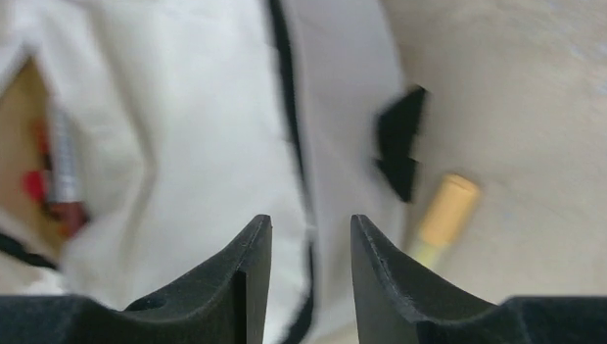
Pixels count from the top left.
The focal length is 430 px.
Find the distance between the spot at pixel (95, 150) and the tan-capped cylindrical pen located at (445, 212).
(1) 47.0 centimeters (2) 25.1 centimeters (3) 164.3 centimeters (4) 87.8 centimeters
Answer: 2
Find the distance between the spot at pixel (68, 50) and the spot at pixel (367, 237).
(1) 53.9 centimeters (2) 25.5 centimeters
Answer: 2
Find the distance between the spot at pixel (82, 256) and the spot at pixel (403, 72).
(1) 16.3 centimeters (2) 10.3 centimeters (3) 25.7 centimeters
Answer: 3
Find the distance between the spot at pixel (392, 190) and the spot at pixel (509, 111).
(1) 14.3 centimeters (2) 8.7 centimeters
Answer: 2
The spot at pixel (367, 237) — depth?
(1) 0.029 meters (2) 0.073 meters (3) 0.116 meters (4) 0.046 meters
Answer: 3
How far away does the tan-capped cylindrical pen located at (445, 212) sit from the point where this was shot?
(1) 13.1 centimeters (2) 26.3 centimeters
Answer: 2
